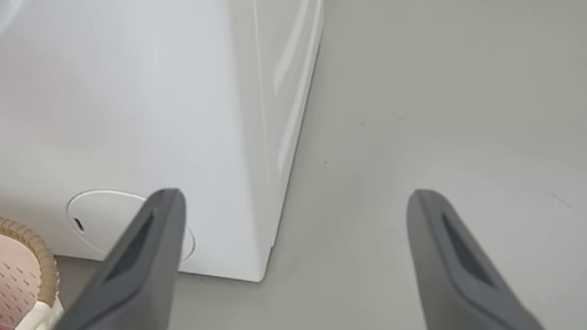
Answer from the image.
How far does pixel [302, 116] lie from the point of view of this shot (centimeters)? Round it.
67 centimeters
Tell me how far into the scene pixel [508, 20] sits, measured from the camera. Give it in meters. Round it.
0.82 meters
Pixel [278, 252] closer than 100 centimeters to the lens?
yes
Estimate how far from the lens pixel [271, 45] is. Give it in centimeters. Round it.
42 centimeters
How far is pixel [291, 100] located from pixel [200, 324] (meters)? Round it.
0.23 meters
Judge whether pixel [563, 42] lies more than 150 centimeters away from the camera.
no
